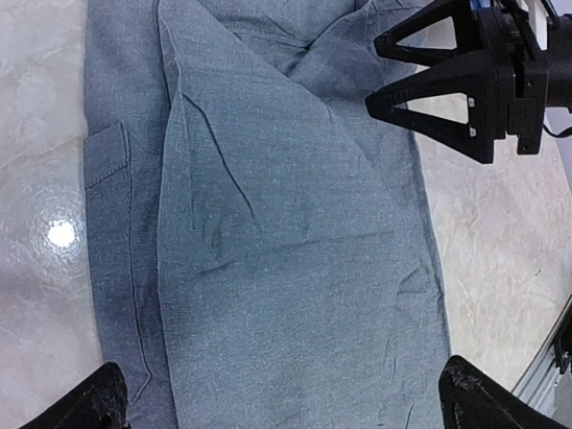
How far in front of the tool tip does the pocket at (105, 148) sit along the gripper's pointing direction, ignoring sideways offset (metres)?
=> 0.120
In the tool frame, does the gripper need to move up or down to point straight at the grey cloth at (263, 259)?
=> down
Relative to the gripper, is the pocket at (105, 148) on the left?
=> yep
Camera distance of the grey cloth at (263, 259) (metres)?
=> 0.212
